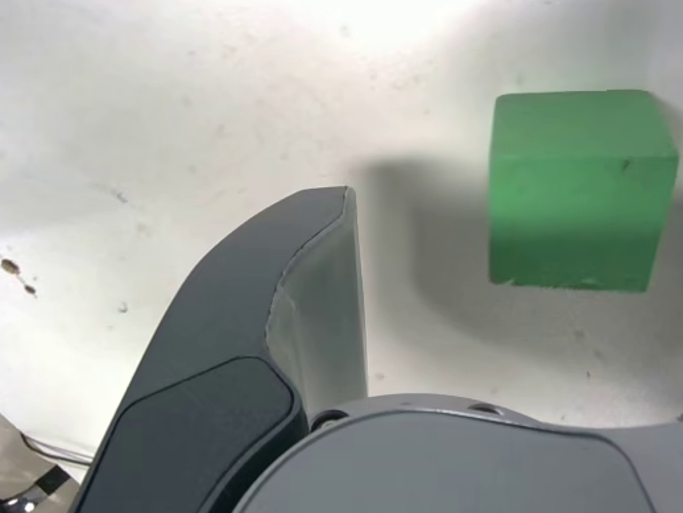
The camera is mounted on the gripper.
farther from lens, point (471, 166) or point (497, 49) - Point (471, 166)
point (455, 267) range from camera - 19 cm
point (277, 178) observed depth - 19 cm
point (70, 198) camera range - 23 cm
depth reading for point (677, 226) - 16 cm
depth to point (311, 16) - 15 cm
